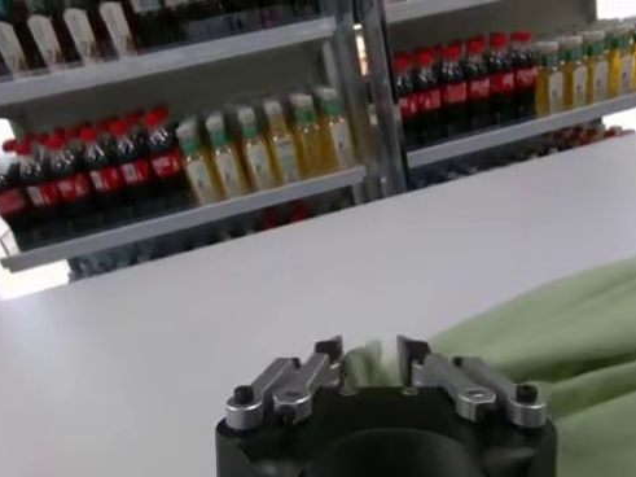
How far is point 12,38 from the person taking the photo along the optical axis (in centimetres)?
94.3

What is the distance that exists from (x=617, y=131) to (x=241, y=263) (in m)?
1.411

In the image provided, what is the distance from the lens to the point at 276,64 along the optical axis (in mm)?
1328

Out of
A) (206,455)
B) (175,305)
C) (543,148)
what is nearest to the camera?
(206,455)

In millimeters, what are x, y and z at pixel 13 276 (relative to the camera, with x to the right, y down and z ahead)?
(-1096, 138, 1598)

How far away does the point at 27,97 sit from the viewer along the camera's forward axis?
3.164 ft

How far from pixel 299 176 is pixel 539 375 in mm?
921

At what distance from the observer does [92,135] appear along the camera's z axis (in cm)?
103.0

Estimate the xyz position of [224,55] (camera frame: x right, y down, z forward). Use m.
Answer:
(-0.213, -0.421, 1.002)

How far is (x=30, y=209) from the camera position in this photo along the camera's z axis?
1.029m

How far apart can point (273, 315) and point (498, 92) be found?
3.371 ft

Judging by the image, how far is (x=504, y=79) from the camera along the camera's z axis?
3.658ft

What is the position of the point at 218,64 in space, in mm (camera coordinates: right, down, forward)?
(-294, -516, 1293)

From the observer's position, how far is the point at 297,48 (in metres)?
1.320

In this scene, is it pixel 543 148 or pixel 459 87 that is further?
pixel 543 148

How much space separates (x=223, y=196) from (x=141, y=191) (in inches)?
7.50

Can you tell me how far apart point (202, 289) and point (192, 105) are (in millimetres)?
1021

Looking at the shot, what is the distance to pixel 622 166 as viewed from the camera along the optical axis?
50.2 centimetres

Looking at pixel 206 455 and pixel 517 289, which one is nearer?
pixel 206 455

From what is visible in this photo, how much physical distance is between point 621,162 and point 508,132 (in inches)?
26.42

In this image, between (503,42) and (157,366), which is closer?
(157,366)

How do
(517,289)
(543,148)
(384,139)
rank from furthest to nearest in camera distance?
(543,148), (384,139), (517,289)

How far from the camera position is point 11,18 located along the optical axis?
0.947 meters
